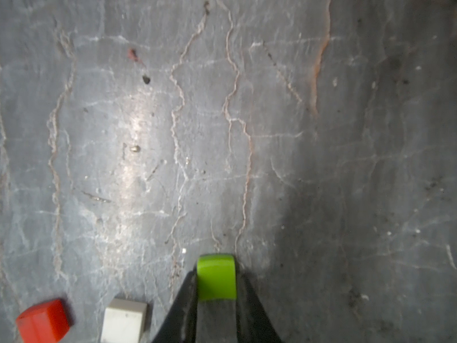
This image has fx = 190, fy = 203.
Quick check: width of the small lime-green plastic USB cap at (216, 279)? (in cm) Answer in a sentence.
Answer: The small lime-green plastic USB cap at (216, 279) is approximately 1.8 centimeters in width.
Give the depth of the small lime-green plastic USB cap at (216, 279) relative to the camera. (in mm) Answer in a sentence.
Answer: In camera coordinates, the small lime-green plastic USB cap at (216, 279) has a depth of 89 millimeters.
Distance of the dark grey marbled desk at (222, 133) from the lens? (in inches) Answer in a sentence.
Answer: In this image, the depth of the dark grey marbled desk at (222, 133) is roughly 3.6 inches.
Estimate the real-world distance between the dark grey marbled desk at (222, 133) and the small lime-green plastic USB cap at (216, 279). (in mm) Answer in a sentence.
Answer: The segment joining the dark grey marbled desk at (222, 133) and the small lime-green plastic USB cap at (216, 279) has a length of 63 millimeters.
